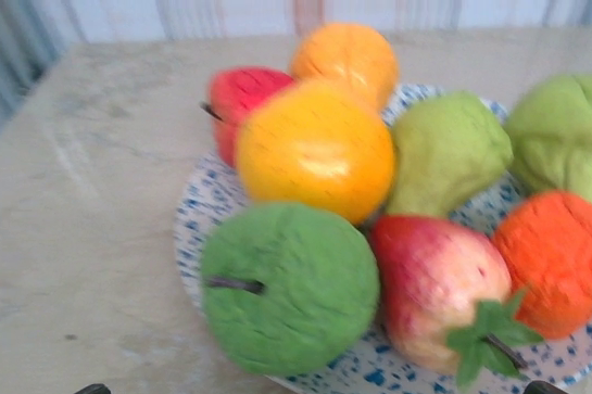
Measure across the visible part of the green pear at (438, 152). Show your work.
Real size: about 5.7 cm
Edge pixels: (396, 150), (511, 158)
Size in the image = sqrt((511 - 396)^2 + (158 - 150)^2) = 115 px
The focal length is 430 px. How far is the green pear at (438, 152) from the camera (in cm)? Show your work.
Depth = focal length * real size / size in the image = 430 * 5.7 / 115 = 21.3 cm
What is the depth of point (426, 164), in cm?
20.1
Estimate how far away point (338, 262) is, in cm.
14.3
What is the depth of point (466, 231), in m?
0.16
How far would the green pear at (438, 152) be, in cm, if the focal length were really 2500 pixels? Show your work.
Depth = focal length * real size / size in the image = 2500 * 5.7 / 115 = 123.9 cm
